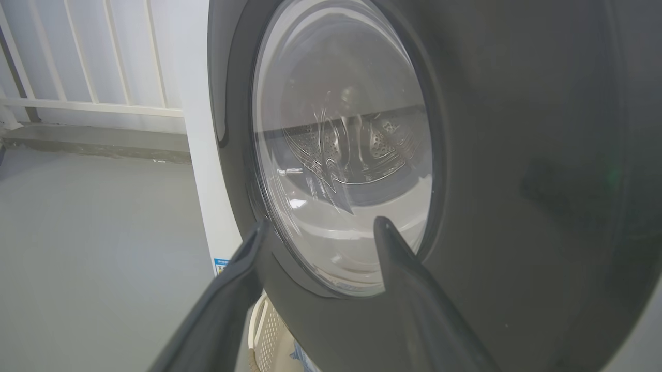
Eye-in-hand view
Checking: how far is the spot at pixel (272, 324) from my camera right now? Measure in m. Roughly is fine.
0.50 m

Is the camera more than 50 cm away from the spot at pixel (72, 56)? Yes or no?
yes

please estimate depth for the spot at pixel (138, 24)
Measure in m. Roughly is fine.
1.04 m

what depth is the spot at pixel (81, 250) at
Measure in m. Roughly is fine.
0.70 m

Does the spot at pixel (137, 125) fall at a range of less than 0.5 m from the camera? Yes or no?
no

